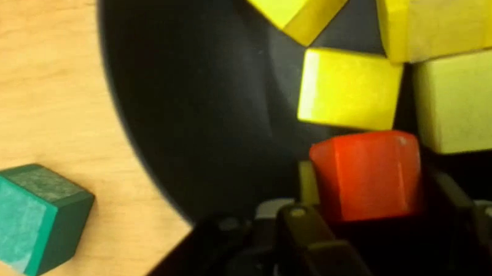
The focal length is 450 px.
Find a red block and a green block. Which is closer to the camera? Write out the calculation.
Red block: pixel (371, 175), depth ≈ 14.9 cm
Green block: pixel (28, 219), depth ≈ 20.8 cm
Depths: 14.9 < 20.8
Answer: red block
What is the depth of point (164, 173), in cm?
14.6
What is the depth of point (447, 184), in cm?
14.7
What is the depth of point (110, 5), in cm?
13.3
